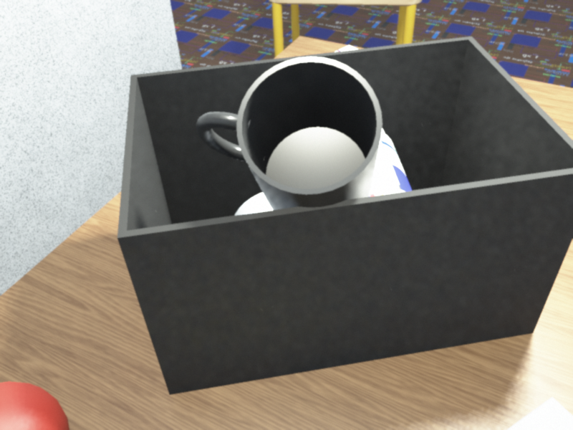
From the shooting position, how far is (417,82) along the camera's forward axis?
0.518 meters

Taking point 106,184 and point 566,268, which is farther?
point 106,184

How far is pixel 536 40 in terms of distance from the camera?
2.321 meters

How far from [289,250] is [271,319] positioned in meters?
0.068

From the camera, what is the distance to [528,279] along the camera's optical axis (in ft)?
1.368

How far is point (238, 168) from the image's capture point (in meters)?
0.548

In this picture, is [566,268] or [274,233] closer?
[274,233]

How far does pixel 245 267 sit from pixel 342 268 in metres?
0.065

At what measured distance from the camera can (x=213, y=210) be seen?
0.577m

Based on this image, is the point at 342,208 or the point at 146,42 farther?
the point at 146,42

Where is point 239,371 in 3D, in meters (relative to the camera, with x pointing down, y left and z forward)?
(0.120, 0.036, 0.433)

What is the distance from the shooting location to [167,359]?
40.8cm

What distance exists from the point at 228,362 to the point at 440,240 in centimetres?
18.0

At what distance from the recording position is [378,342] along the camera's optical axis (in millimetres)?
439

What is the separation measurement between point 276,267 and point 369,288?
0.073 meters

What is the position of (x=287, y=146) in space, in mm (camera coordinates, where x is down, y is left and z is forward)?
(-51, -1, 423)

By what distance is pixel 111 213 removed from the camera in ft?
1.975
